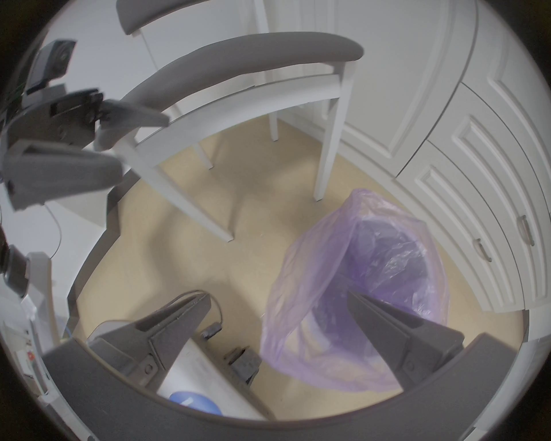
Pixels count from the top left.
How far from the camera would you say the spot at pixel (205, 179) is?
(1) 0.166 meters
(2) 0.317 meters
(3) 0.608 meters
3
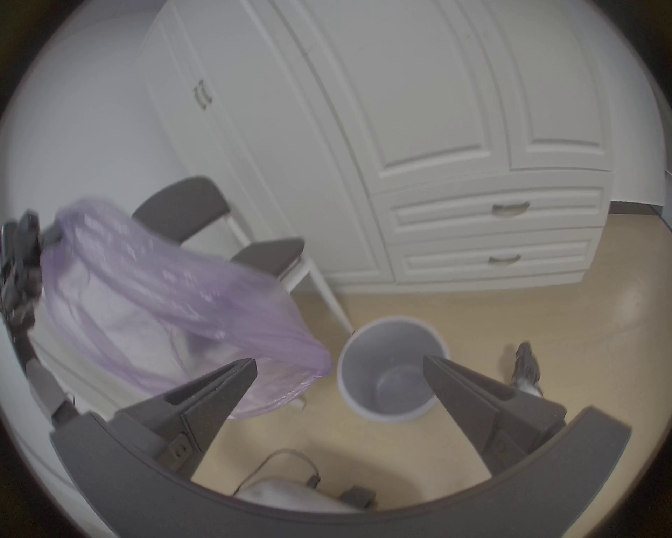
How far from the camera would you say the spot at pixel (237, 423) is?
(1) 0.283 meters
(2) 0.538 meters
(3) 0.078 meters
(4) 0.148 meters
2
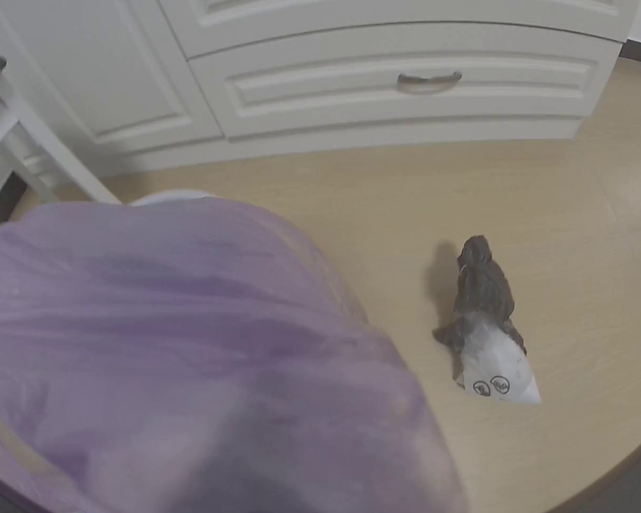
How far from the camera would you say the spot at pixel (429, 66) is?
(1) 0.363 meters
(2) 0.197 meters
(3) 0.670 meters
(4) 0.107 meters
1
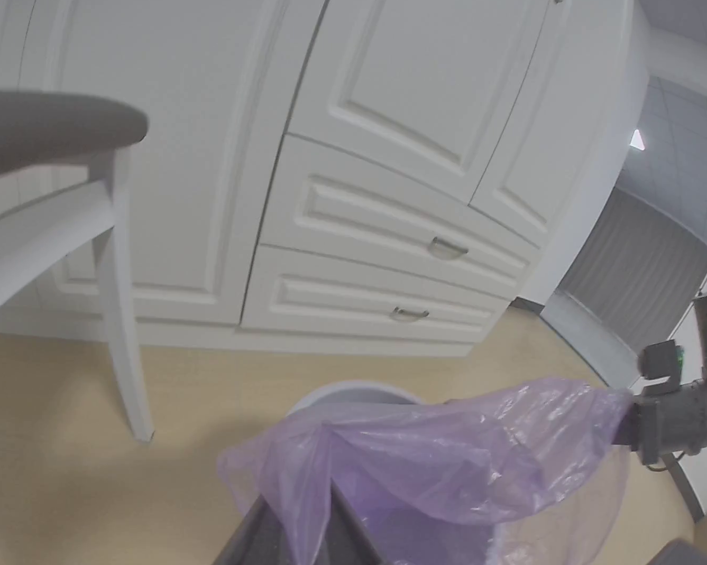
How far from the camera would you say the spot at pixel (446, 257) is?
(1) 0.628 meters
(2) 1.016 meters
1
